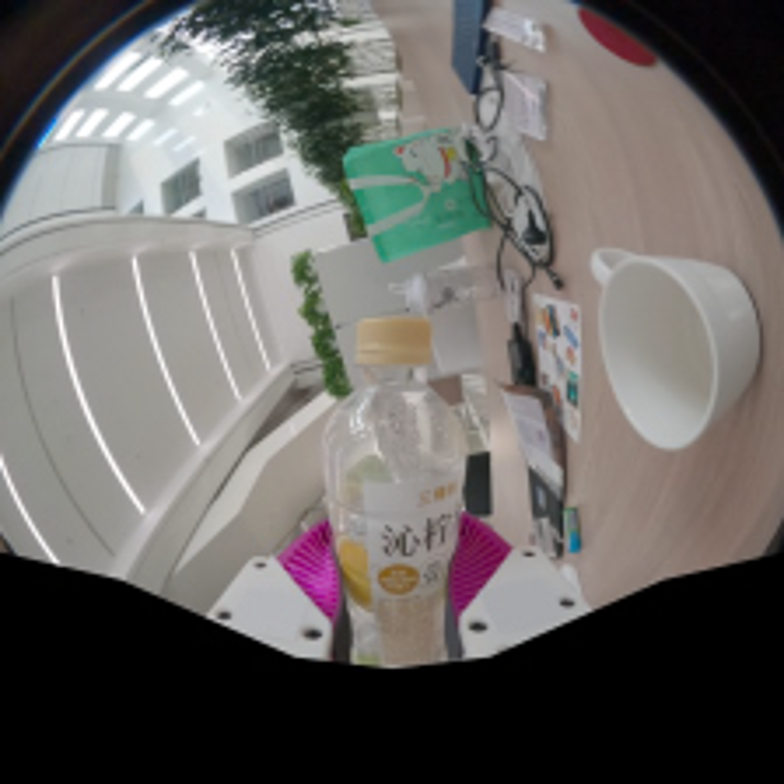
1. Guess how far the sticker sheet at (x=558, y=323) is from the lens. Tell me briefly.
Around 15.4 inches.
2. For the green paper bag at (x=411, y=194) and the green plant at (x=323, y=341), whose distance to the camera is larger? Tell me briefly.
The green plant sits farther back.
